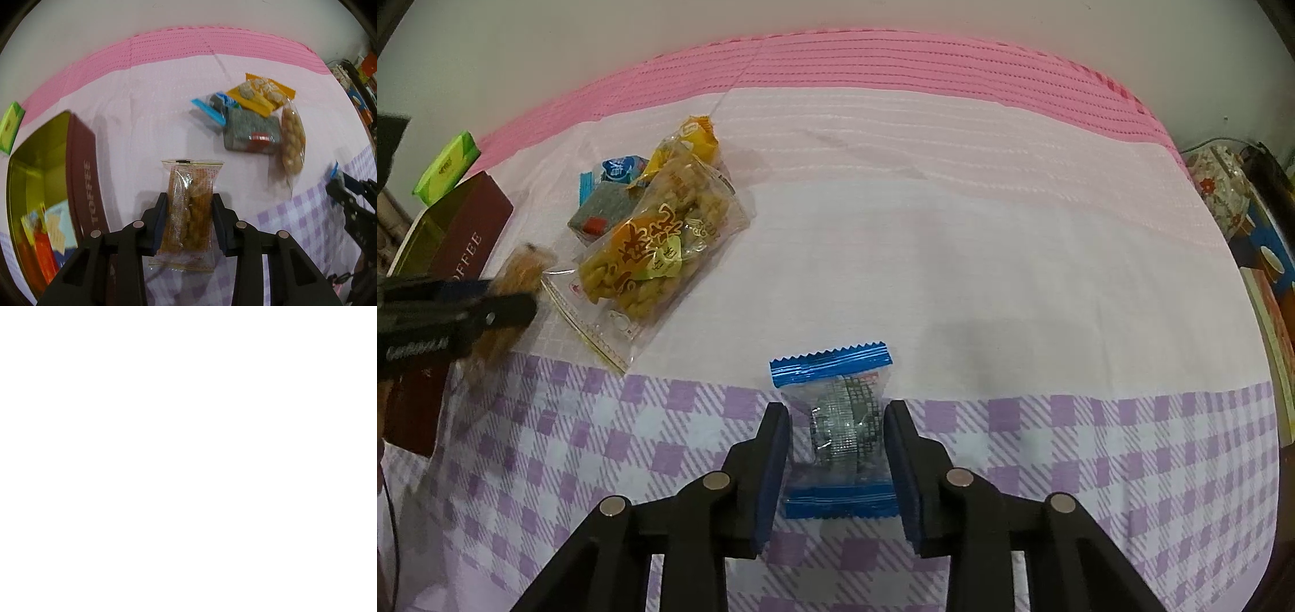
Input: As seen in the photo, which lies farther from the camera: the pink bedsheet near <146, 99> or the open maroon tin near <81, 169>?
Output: the pink bedsheet
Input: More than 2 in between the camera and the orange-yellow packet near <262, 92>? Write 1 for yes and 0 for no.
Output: 1
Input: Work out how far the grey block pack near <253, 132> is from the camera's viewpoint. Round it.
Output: around 5 in
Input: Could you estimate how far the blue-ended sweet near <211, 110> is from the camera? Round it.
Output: around 5 in
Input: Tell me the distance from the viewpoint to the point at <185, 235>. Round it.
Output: around 4 in
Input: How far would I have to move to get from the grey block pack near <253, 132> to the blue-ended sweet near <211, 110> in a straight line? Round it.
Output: around 2 in
